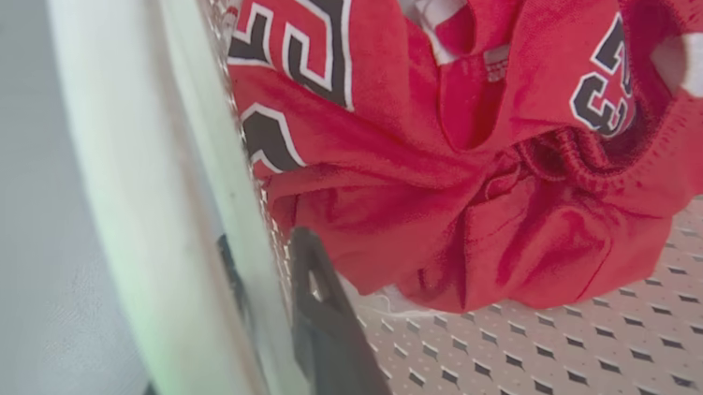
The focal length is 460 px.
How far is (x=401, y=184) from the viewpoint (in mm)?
207

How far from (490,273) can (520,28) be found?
10.5cm

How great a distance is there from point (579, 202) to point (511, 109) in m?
0.06

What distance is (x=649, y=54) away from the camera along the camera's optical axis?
21.4cm

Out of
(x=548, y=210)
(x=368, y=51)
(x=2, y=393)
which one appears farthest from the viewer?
(x=2, y=393)

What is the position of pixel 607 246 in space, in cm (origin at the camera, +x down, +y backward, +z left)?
(2.2, -21.9, -11.2)

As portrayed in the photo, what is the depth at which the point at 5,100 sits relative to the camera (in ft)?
1.16

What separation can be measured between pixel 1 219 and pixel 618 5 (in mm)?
442

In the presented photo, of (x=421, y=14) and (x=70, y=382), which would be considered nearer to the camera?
(x=421, y=14)

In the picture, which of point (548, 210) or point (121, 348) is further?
point (121, 348)

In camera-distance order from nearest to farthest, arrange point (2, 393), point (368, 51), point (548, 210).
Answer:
point (368, 51)
point (548, 210)
point (2, 393)

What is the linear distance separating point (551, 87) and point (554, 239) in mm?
70

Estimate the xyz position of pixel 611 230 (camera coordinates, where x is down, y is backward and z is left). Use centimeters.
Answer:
(1.5, -22.0, -11.4)

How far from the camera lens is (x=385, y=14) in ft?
0.57

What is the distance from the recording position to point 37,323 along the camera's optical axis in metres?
0.36

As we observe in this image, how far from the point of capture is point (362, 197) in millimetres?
206

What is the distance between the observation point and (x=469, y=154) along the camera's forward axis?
199 mm

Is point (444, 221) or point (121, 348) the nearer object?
point (444, 221)

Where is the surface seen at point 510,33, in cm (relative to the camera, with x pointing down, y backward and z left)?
(-6.4, -19.1, -6.1)

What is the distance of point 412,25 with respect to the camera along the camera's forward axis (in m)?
0.19

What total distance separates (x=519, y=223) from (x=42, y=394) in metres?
0.42

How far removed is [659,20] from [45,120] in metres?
0.41

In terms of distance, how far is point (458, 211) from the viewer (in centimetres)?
21.0
